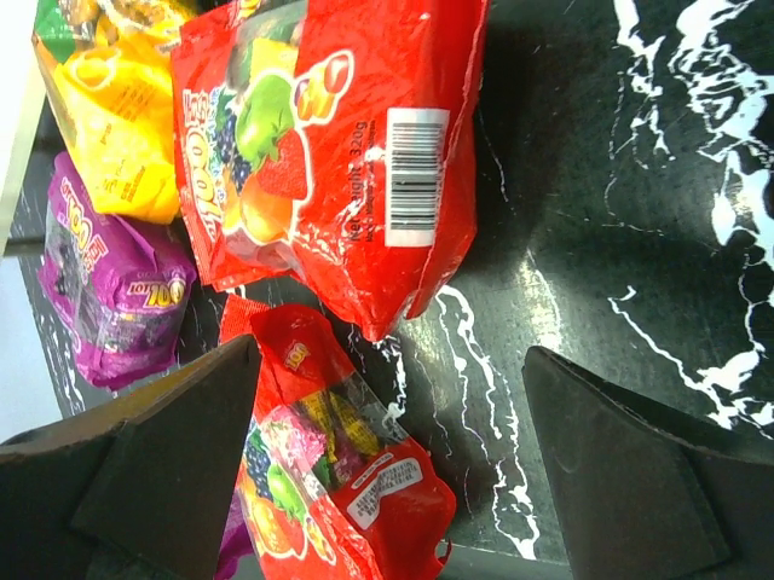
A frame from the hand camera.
1. In photo terms, if a rope tied to the purple candy bag at [116, 277] is pulled leftwards, does the purple candy bag at [116, 277] move away from the centre or toward the centre?
away from the centre
2. Does the part of the purple candy bag at [116, 277] fall inside the left half of the frame?
yes
